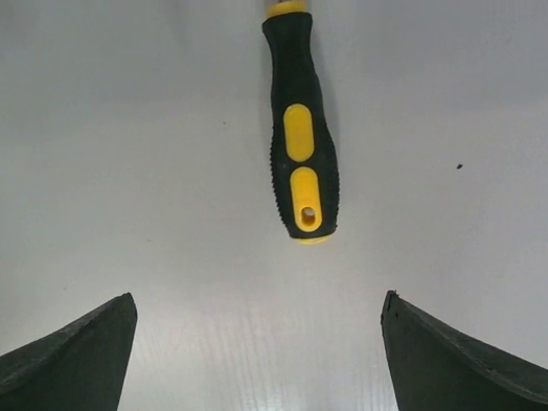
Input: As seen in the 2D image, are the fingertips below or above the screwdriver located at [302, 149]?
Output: below
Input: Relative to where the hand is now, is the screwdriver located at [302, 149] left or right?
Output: right
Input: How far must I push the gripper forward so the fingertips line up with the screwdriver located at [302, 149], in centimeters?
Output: 7.4
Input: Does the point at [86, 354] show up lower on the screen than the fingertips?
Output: yes
